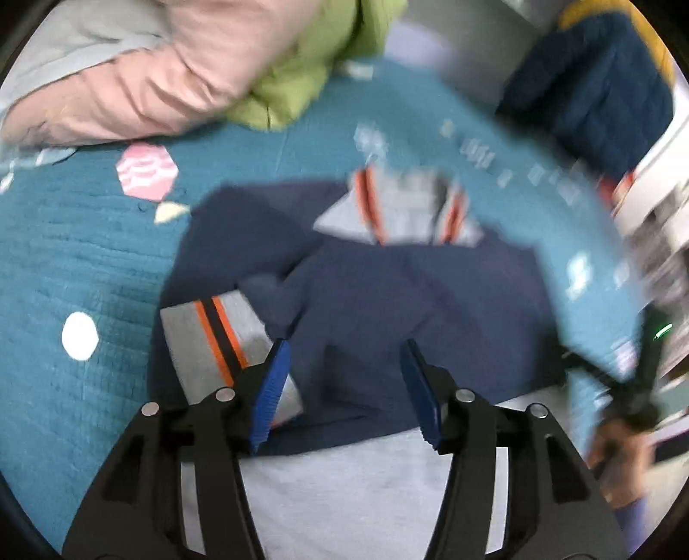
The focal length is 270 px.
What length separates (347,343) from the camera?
0.584 feet

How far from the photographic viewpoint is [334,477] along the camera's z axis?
130 millimetres

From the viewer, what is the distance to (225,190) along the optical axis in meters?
0.203

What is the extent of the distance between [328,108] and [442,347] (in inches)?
13.48

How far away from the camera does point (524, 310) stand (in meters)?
0.266

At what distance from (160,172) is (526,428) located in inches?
12.23

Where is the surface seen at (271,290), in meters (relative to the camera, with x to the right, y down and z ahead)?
(-0.049, 0.007, 0.176)

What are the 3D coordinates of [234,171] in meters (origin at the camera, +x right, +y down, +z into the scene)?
(-0.104, -0.104, 0.224)

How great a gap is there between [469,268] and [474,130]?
1.452 ft

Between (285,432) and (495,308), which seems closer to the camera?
(285,432)

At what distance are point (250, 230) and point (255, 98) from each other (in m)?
0.191

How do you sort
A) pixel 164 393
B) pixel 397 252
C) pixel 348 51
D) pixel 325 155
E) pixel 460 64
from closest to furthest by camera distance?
pixel 164 393
pixel 397 252
pixel 325 155
pixel 348 51
pixel 460 64

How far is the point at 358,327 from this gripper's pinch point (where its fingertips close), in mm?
57

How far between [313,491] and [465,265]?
24.3cm

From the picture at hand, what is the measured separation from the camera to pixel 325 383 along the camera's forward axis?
0.529ft

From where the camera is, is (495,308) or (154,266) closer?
(154,266)

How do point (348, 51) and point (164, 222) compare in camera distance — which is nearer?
point (164, 222)

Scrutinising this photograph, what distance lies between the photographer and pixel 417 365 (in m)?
0.095

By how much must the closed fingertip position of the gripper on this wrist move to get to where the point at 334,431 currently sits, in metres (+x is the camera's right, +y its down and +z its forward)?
(-0.006, 0.059, 0.017)

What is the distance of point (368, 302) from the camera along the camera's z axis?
0.649 ft

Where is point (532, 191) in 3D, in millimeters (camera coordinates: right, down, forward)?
(426, -200, 467)

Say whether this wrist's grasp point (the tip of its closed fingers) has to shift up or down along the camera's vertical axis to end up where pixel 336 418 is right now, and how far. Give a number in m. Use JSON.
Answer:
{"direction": "down", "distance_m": 0.052}

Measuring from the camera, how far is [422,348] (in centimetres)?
19.6

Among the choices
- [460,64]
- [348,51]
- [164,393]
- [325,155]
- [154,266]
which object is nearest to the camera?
[164,393]

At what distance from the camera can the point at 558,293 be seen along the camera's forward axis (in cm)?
33.2

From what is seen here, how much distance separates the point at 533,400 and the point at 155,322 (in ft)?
1.164

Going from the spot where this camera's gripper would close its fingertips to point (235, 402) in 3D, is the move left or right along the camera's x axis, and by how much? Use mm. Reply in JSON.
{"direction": "left", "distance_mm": 33}
